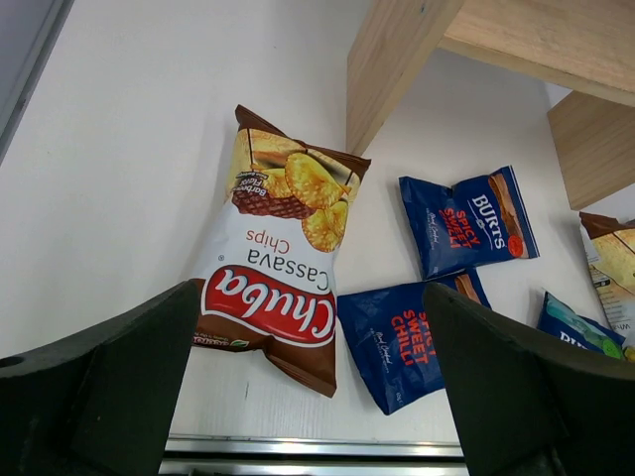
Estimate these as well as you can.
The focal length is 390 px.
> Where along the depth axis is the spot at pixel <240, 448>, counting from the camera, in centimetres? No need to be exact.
37 centimetres.
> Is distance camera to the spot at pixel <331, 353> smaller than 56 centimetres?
Yes.
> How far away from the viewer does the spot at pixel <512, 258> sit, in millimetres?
522 millimetres.
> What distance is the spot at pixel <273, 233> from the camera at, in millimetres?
371 millimetres.
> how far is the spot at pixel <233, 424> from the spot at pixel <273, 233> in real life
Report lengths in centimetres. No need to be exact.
19 centimetres.
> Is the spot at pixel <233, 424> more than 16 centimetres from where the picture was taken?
Yes.
